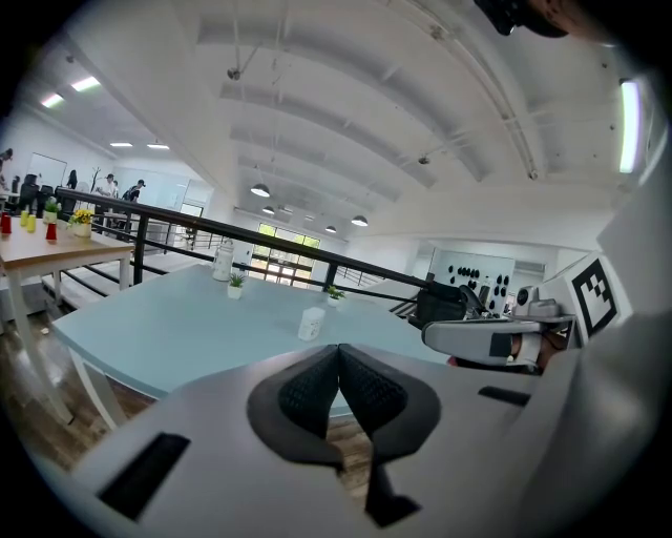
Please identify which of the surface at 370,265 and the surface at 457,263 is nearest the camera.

surface at 370,265

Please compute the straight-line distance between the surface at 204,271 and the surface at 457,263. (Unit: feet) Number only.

20.3

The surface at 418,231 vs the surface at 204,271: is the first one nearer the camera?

no

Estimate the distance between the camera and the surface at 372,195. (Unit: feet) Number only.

17.1

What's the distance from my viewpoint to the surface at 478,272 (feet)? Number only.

12.9

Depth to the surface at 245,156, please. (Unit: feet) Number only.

13.2

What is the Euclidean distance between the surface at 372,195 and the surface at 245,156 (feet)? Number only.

14.6

